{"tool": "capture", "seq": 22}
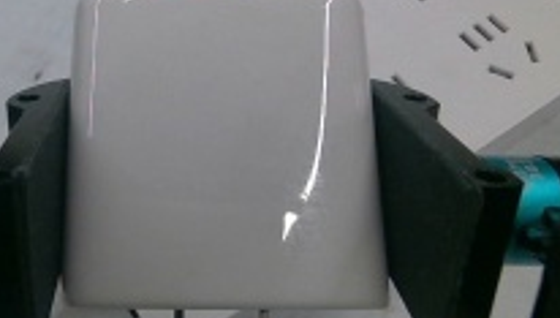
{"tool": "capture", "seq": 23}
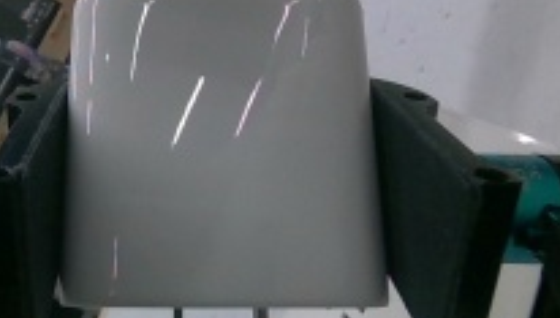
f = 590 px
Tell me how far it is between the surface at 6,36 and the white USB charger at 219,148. 187.5 centimetres.
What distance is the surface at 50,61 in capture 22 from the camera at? 22.6 centimetres.
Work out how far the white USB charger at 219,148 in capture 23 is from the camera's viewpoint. 7.9 centimetres.
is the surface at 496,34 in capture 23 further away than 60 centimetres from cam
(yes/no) No.
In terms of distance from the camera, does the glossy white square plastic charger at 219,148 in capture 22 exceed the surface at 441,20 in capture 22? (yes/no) No.
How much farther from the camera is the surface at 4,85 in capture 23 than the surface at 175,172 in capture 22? 160.4 centimetres.
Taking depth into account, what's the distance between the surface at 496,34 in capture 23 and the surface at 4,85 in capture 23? 172.8 centimetres.
